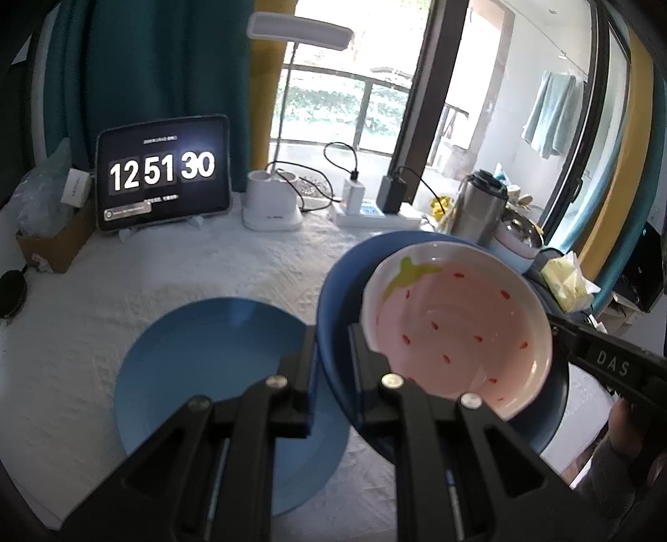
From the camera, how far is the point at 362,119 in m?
1.80

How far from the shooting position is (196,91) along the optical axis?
0.31 meters

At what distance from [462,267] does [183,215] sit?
407 mm

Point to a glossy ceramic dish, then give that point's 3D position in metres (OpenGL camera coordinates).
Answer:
[454, 330], at (0.090, -0.045, -0.169)

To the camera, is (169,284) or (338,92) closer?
(169,284)

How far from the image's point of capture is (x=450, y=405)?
0.227 ft

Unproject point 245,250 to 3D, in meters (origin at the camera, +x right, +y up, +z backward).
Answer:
(-0.127, 0.028, -0.363)

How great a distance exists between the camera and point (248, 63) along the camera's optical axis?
29.5cm

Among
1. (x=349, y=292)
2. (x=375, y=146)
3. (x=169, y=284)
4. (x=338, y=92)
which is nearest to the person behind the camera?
(x=349, y=292)

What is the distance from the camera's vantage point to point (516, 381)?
0.376 ft

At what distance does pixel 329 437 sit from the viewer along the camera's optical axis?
157 millimetres

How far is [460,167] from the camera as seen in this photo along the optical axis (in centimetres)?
203.9

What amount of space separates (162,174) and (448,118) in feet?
7.93

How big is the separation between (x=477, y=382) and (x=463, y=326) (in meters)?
0.04

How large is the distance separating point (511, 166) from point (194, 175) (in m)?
2.85

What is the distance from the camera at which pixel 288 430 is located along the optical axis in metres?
0.07

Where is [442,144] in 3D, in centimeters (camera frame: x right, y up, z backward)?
(103.6, 117.1, -202.9)

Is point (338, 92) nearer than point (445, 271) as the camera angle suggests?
No
